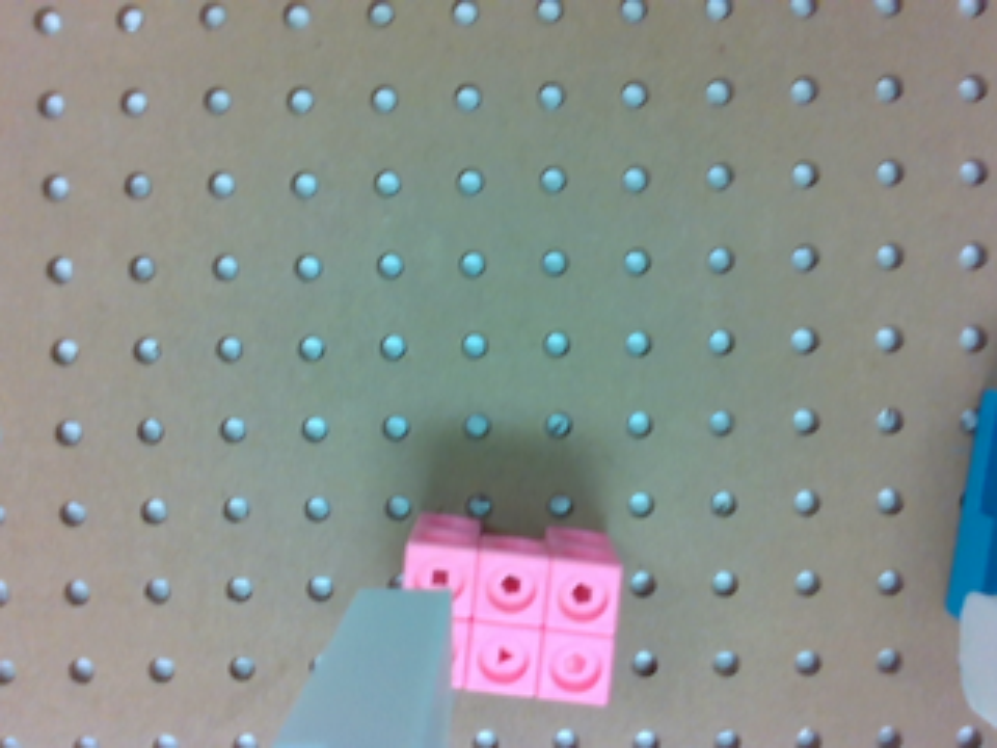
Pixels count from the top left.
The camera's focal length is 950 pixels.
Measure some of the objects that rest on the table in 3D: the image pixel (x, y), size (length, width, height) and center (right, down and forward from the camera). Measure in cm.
- pink toy block: [587, 571]; [2.1, 2.0, 4.0]; [2.3, 5.8, 27.9] cm
- pink toy block: [440, 550]; [2.2, 1.9, 4.0]; [-1.6, 5.4, 27.9] cm

